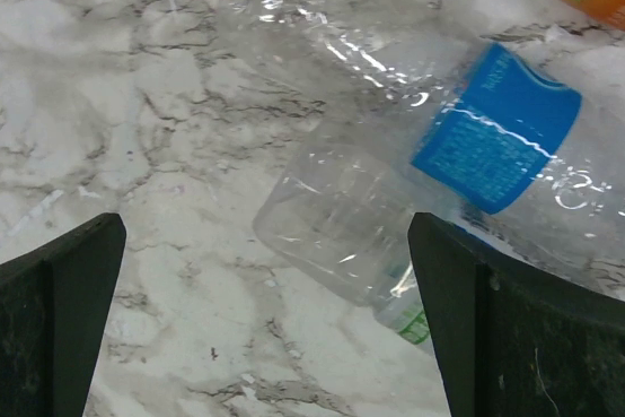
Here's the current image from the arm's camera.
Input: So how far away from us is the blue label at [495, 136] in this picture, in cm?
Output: Around 17.6 cm.
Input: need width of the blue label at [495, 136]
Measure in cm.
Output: Around 3.8 cm.
